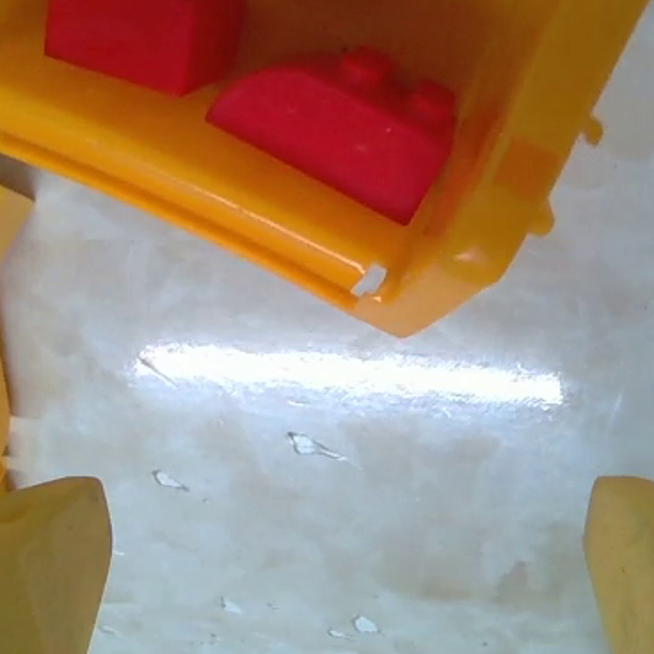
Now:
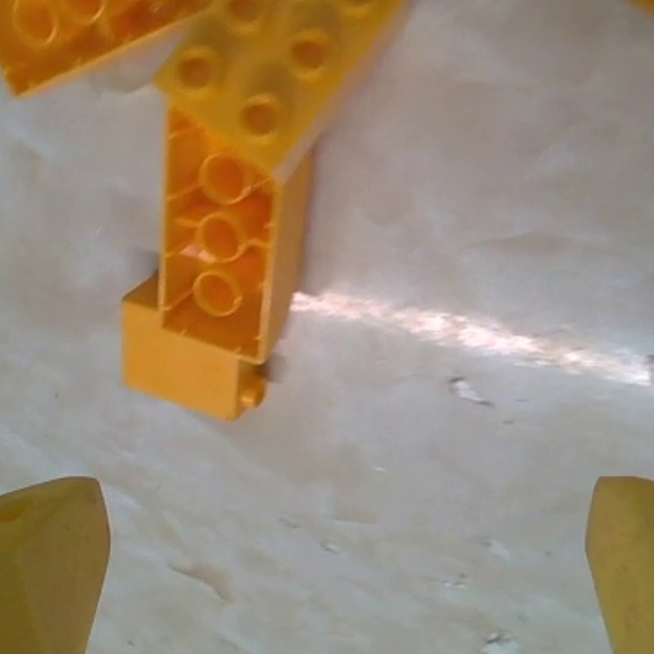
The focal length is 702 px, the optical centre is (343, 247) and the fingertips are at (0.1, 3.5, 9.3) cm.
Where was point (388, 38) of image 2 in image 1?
[21, 215]
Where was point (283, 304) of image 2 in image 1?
out of view
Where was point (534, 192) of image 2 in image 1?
[160, 319]
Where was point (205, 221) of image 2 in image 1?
out of view
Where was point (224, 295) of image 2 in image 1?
out of view
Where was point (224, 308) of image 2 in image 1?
out of view
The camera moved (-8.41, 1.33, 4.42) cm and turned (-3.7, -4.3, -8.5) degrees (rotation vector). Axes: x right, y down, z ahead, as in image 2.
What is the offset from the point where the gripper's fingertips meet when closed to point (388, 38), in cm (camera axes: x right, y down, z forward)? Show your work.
Same point in image 1: (21, 215)
Lens distortion: small
Corrected for the turn = (21, 215) rotated by (3.7, 4.3, 8.5) degrees = (92, 129)
Shift in x = 92 − 388 = -296 px
Pixels from centre = 92 − 343 = -251 px
Depth = (focal length × move right − pixels from centre × move ahead) / shift = (702 × (-8.41) − (-251) × 4.42) / (-296) = (-5903.82 − (-1109.42)) / (-296) = -4794.4 / (-296) = 16.2 cm
Right of the camera = (x − centre x) × depth / focal length = (388 − 343) × 16.2 / 702 = 1.0 cm
Down from the camera = (y − centre y) × depth / focal length = (38 − 247) × 16.2 / 702 = -4.8 cm
Offset = (right, down, depth) − fingertips = (1.0, -4.8, 16.2) − (0.1, 3.5, 9.3) = (0.9, -8.3, 6.9) cm
Is that point where the fingertips would close? no
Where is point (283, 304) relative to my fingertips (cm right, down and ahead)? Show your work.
Same point in image 1: out of view, so can't triangulate
Depth ≈ 18.6 cm
Right of the camera = (x − centre x) × depth / focal length = (283 − 343) × 18.6 / 702 = -1.6 cm
Down from the camera = (y − centre y) × depth / focal length = (304 − 247) × 18.6 / 702 = 1.5 cm
Offset = (right, down, depth) − fingertips = (-1.6, 1.5, 18.6) − (0.1, 3.5, 9.3) = (-1.7, -2.0, 9.3) cm
Is that point where the fingertips would close? no
